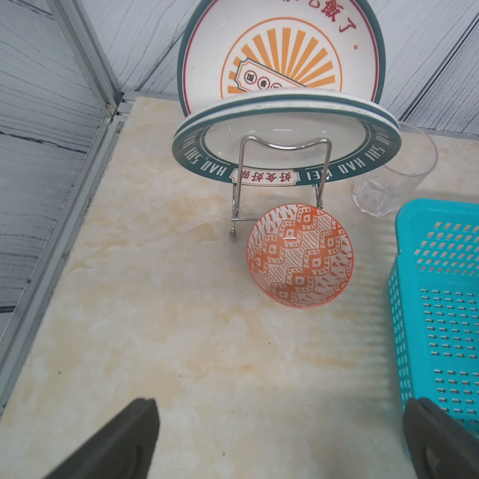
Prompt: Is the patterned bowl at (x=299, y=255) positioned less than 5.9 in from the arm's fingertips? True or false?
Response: False.

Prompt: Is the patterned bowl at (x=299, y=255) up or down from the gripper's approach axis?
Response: Down.

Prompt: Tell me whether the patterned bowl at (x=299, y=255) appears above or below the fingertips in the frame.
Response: Above.

